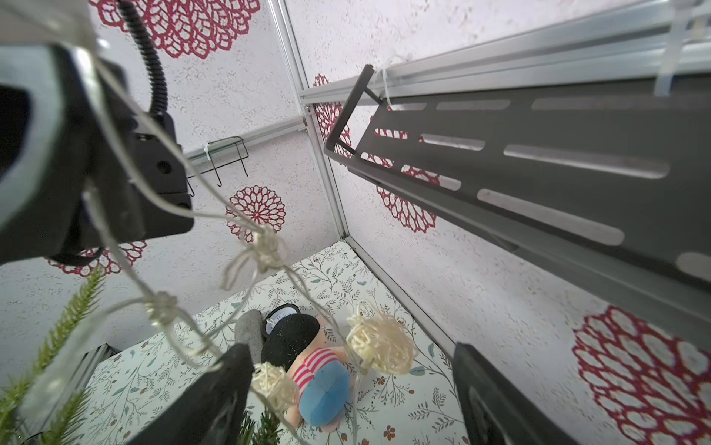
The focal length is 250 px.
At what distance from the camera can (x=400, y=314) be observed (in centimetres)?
52.9

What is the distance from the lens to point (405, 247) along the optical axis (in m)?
0.52

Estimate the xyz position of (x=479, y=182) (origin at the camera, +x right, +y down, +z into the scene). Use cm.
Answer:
(8.9, -2.3, 17.3)

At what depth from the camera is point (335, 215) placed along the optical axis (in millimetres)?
843

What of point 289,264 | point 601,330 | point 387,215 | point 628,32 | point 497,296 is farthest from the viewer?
point 289,264

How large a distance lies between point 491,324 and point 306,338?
302 millimetres

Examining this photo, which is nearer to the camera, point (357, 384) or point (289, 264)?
point (357, 384)

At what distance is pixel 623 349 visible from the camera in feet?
0.71

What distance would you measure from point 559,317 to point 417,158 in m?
0.22

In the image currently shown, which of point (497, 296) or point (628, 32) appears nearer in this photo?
point (628, 32)

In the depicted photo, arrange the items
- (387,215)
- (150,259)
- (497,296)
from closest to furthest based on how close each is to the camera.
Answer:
(497,296) → (387,215) → (150,259)

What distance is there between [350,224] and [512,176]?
2.194 feet

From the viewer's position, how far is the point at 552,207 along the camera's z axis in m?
0.13

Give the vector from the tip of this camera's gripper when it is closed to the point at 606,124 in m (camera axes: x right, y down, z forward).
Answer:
(0.132, -0.096, 0.034)

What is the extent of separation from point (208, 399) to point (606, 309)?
0.30m

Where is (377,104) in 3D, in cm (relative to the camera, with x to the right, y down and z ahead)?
(3.5, -14.7, 34.2)

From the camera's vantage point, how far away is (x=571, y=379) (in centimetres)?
27.5

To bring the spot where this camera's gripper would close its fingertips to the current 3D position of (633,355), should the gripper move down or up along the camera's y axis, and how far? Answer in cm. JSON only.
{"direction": "down", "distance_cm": 5.8}

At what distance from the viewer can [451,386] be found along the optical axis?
1.295 ft

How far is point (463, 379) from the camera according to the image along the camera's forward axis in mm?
88

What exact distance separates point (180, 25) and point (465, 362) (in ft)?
2.56

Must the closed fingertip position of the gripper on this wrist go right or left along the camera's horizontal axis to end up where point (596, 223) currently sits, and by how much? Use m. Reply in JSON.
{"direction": "right", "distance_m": 0.115}

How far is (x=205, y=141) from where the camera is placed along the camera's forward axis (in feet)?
2.11

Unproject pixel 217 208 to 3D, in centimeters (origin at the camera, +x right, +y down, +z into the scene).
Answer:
(-38.4, -2.7, 70.4)

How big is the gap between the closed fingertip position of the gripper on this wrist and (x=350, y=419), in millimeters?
387

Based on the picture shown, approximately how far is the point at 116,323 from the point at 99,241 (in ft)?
2.84

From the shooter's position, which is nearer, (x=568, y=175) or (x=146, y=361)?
(x=568, y=175)
